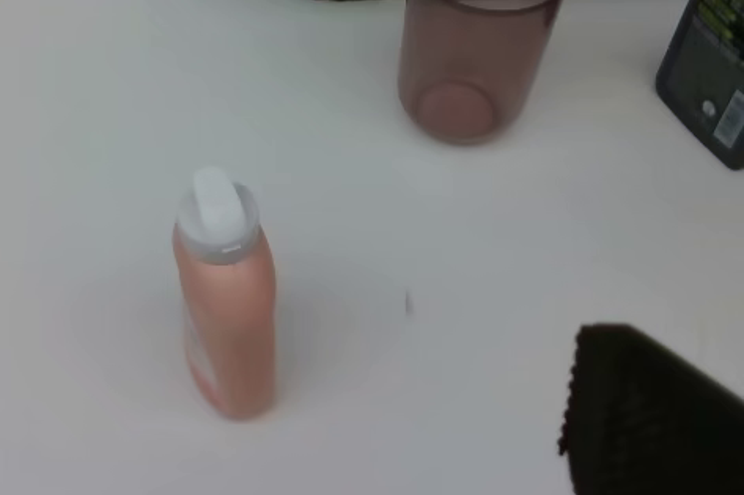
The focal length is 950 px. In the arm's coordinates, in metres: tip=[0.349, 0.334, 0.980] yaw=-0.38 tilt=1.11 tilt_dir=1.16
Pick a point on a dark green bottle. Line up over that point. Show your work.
Dark green bottle: pixel (703, 60)
Where the gripper would land: below the image
Offset right in the image ≈ 0.219 m
Offset up in the image ≈ 0.251 m
Image right, in the arm's axes = (cos(yaw), sin(yaw)) = (cos(-0.38), sin(-0.38)) = (0.929, -0.371)
Image up, in the arm's axes = (-sin(yaw), cos(yaw)) = (0.371, 0.929)
Move = offset right × image right + offset up × image up = 0.219 × (0.929, -0.371) + 0.251 × (0.371, 0.929) = (0.297, 0.152) m
New position = tip + move = (0.349, 0.334) + (0.297, 0.152) = (0.646, 0.486) m
Length of the move = √(0.297² + 0.152²) = 0.334 m
Already lined up (within 0.02 m)? 0.334 ≥ 0.02, so no
